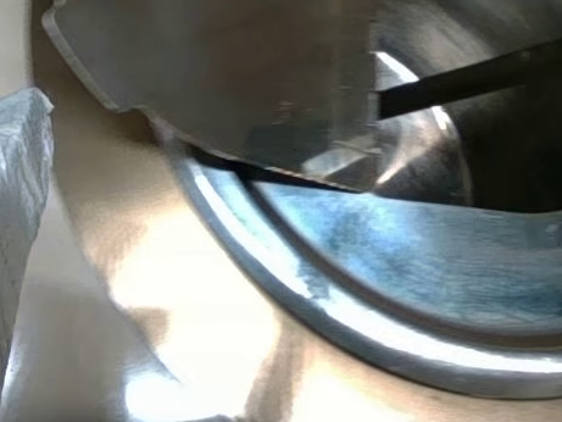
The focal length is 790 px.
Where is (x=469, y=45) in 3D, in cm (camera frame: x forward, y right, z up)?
(28.6, 7.0, 6.2)

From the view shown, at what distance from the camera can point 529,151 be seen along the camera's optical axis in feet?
0.85

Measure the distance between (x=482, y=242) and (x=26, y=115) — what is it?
16.5cm

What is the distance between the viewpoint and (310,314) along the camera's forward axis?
223mm

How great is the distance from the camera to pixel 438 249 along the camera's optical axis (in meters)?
0.24

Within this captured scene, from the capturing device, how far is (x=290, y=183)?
0.23 m

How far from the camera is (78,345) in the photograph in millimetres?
214

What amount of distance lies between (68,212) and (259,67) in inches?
2.74

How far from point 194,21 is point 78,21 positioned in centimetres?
3.5

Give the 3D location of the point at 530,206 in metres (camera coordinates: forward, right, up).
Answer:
(0.254, 0.081, 0.002)

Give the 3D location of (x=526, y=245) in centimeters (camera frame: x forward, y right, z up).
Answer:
(24.6, 7.7, -1.0)

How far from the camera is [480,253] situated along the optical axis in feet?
0.79

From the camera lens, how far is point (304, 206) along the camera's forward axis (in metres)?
0.23

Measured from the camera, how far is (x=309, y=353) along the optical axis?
0.22 m

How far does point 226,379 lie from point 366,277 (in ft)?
0.16

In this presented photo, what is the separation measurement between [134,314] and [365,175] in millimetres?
79

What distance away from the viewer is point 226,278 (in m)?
0.22
